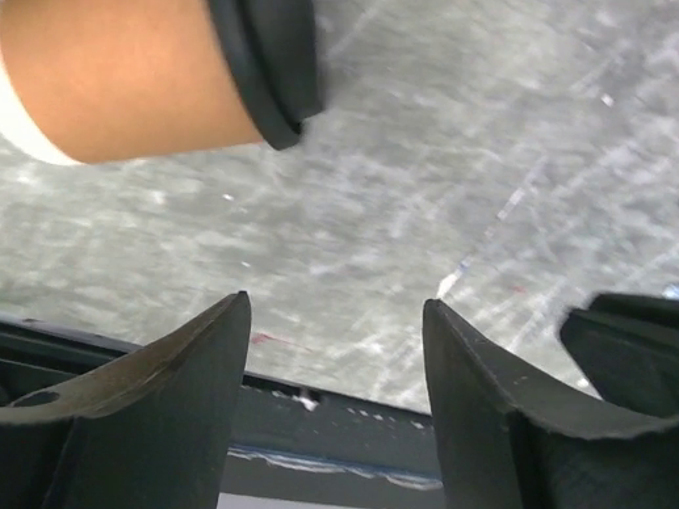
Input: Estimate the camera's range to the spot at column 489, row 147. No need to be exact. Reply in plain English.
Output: From the viewpoint of this photo, the spot at column 489, row 147 is 0.28 m away.
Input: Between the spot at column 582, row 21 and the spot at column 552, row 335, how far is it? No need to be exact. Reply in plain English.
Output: Between the spot at column 552, row 335 and the spot at column 582, row 21, the distance is 0.22 m.
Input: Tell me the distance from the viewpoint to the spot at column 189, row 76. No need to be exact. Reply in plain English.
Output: The distance from the camera to the spot at column 189, row 76 is 0.15 m.
